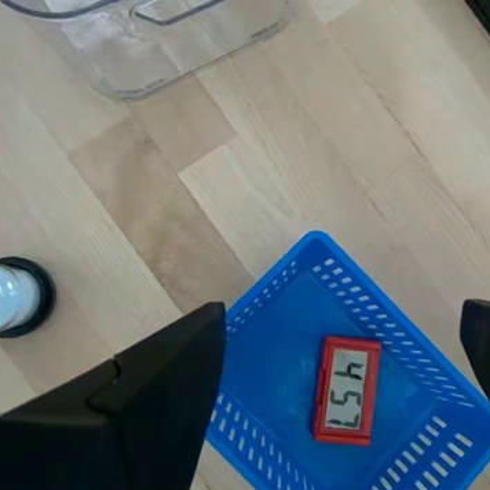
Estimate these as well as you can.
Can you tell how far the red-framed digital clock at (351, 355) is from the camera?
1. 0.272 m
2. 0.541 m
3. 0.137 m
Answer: 1. 0.272 m
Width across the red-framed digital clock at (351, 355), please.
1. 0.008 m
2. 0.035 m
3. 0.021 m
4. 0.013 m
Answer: 2. 0.035 m
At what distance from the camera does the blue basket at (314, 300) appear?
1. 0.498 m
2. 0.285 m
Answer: 2. 0.285 m
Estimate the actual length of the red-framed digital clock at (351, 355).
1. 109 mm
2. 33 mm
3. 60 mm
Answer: 3. 60 mm
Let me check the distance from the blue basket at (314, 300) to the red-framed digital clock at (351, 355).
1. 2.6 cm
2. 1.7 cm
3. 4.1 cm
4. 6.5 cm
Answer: 3. 4.1 cm
